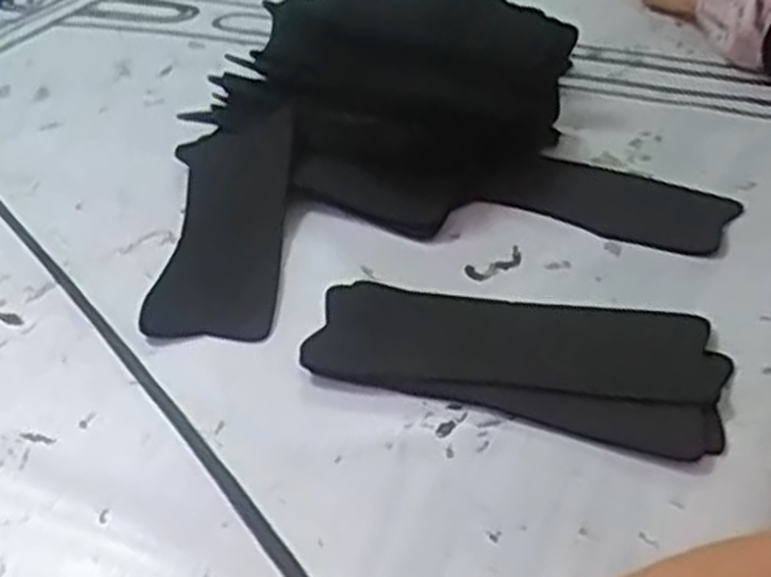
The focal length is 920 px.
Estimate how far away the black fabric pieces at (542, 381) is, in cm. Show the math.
Edge pixels: (304, 340), (723, 391)
Real size: about 20.4 cm
Size in the image = sqrt((723 - 304)^2 + (391 - 340)^2) = 422 px
Distance = focal length * real size / size in the image = 920 * 20.4 / 422 = 44.5 cm
